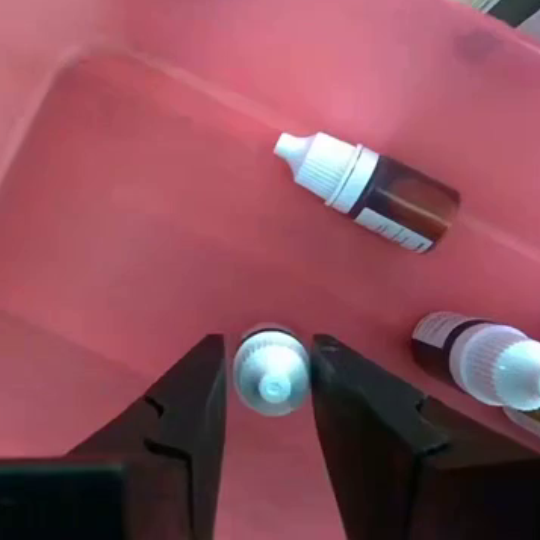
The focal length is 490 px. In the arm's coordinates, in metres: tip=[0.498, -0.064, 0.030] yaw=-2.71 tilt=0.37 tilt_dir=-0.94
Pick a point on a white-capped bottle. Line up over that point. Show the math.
White-capped bottle: pixel (270, 357)
Where the gripper would land: (274, 353)
Gap right in the picture ~ -0.002 m
Gap up in the picture ~ 0.001 m
Picture right, in the arm's axes = (cos(yaw), sin(yaw)) = (cos(-2.71), sin(-2.71)) = (-0.908, -0.418)
Picture up, in the arm's axes = (-sin(yaw), cos(yaw)) = (0.418, -0.908)
Move = gap right * picture right + gap up * picture up = -0.002 * (-0.908, -0.418) + 0.001 * (0.418, -0.908) = (0.002, 0.000) m
Goal = tip + move = (0.498, -0.064) + (0.002, 0.000) = (0.500, -0.064) m
Distance to move = sqrt(0.002**2 + 0.000**2) = 0.002 m
Lined up before the move (within 0.02 m)? 0.002 < 0.02, so yes
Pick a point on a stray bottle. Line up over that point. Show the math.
Stray bottle: pixel (374, 189)
Where the gripper would land: (274, 353)
Gap right in the picture ~ 0.025 m
Gap up in the picture ~ 0.039 m
Picture right, in the arm's axes = (cos(yaw), sin(yaw)) = (cos(-2.71), sin(-2.71)) = (-0.908, -0.418)
Picture up, in the arm's axes = (-sin(yaw), cos(yaw)) = (0.418, -0.908)
Move = gap right * picture right + gap up * picture up = 0.025 * (-0.908, -0.418) + 0.039 * (0.418, -0.908) = (-0.006, -0.046) m
Goal = tip + move = (0.498, -0.064) + (-0.006, -0.046) = (0.492, -0.110) m
Distance to move = sqrt((-0.006)**2 + (-0.046)**2) = 0.046 m
Lined up before the move (within 0.02 m)? 0.046 >= 0.02, so no
